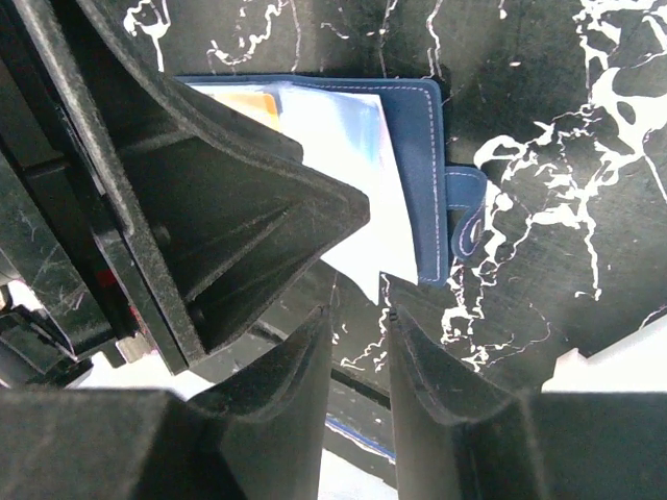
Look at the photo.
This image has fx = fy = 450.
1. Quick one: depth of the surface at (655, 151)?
About 15.5 cm.
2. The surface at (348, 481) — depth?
About 46.6 cm.
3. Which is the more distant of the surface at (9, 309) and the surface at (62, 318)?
The surface at (9, 309).
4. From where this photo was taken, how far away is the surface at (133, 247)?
About 10.0 cm.
